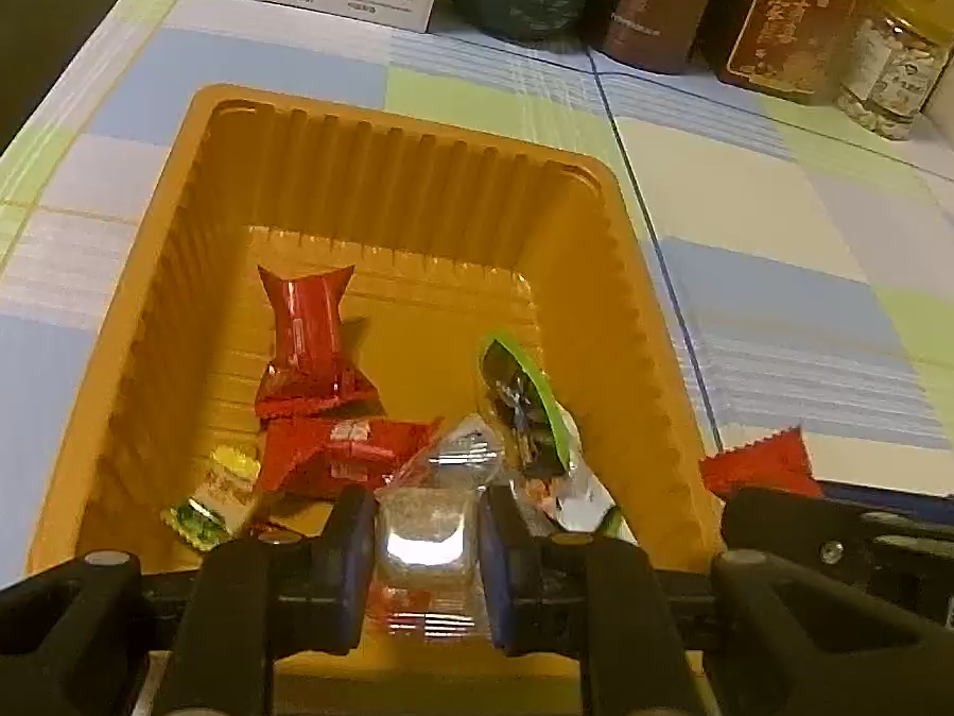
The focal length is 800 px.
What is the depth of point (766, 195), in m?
0.554
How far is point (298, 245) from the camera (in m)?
0.397
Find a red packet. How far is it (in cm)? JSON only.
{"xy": [311, 378], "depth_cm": 31.3}
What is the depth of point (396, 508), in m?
0.140
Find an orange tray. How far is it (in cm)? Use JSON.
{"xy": [470, 234], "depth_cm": 41.1}
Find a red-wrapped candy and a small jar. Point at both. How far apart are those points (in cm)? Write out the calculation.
Red-wrapped candy: at (317, 460), depth ~ 27.9 cm
Small jar: at (895, 56), depth ~ 65.3 cm
Gap across the image ~ 58.0 cm
Depth gap = 65.3 - 27.9 = 37.4 cm
Distance = sqrt(gap across the image**2 + depth gap**2) = sqrt(58.0**2 + 37.4**2) = 69.0 cm
